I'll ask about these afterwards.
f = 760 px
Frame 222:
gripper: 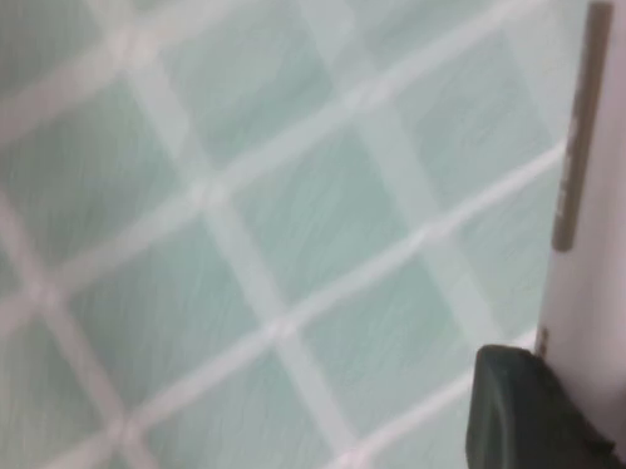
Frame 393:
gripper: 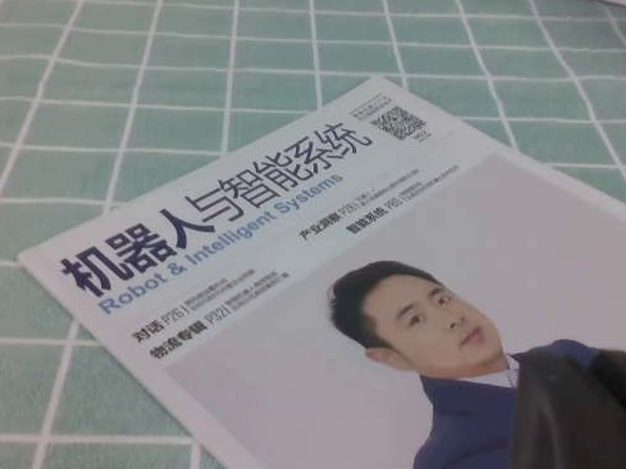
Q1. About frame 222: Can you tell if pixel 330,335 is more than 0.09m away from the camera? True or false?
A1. True.

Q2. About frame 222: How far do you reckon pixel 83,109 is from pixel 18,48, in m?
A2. Looks like 0.025m.

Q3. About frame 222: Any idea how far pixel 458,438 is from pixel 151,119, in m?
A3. It's about 0.125m.

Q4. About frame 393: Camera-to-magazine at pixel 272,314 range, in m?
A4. 0.287m from the camera.

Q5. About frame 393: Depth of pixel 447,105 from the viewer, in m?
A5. Pixel 447,105 sits about 0.410m away.

